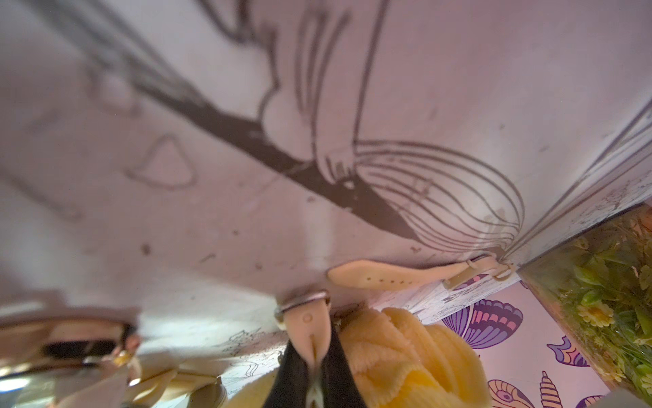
What depth does the camera see the point at 360,349 at?
Options: 1.0 centimetres | 4.3 centimetres | 9.0 centimetres | 2.1 centimetres
9.0 centimetres

How far is the cream watch strap at 306,326 located from the point at 284,278 in centimetres?
2.3 centimetres

depth of the cream watch strap at 306,326
Options: 3.4 centimetres | 11.7 centimetres | 7.8 centimetres | 5.2 centimetres
7.8 centimetres

The point at 393,347 vs the point at 486,153: how much deeper into the scene is the first?
Options: 9.3 centimetres | 3.7 centimetres | 5.8 centimetres | 2.3 centimetres
3.7 centimetres

Give an estimate of the distance between the point at 447,77 and the point at 568,333.
Options: 23.1 centimetres | 39.9 centimetres
39.9 centimetres

Between the point at 321,324 and the point at 568,333, which is at greater depth?
Options: the point at 321,324 | the point at 568,333
the point at 568,333

Depth reading at the point at 447,77?
Options: 3.5 centimetres | 2.0 centimetres
3.5 centimetres

